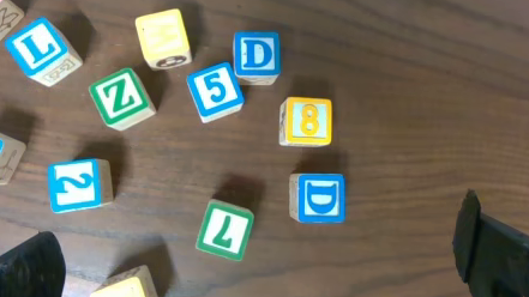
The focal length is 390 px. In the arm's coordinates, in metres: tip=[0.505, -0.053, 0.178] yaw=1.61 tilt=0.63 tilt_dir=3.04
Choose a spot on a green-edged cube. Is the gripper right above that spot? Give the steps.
Green-edged cube: at (228, 219)
Spot straight below the gripper: (227, 216)
Gap right in the image ≈ 0.001 m
Gap up in the image ≈ -0.002 m
Image right, in the arm's axes = (cos(yaw), sin(yaw)) = (cos(1.61), sin(1.61)) = (-0.039, 0.999)
Image up, in the arm's axes = (-sin(yaw), cos(yaw)) = (-0.999, -0.039)
Move = gap right × image right + gap up × image up = 0.001 × (-0.039, 0.999) + (-0.002) × (-0.999, -0.039) = (0.002, 0.001) m
Target = tip + move = (0.505, -0.053) + (0.002, 0.001) = (0.507, -0.052) m
Length of the move = √(0.002² + 0.001²) = 0.002 m
Lined up (within 0.02 m)? 0.002 < 0.02, so yes
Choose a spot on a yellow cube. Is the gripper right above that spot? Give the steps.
Yellow cube: at (162, 34)
Spot straight below the gripper: (227, 216)
Gap right in the image ≈ -0.044 m
Gap up in the image ≈ 0.118 m
Image right, in the arm's axes = (cos(yaw), sin(yaw)) = (cos(1.61), sin(1.61)) = (-0.039, 0.999)
Image up, in the arm's axes = (-sin(yaw), cos(yaw)) = (-0.999, -0.039)
Move = gap right × image right + gap up × image up = -0.044 × (-0.039, 0.999) + 0.118 × (-0.999, -0.039) = (-0.116, -0.049) m
Target = tip + move = (0.505, -0.053) + (-0.116, -0.049) = (0.389, -0.102) m
Length of the move = √((-0.116)² + (-0.049)²) = 0.126 m
Lined up (within 0.02 m)? 0.126 ≥ 0.02, so no
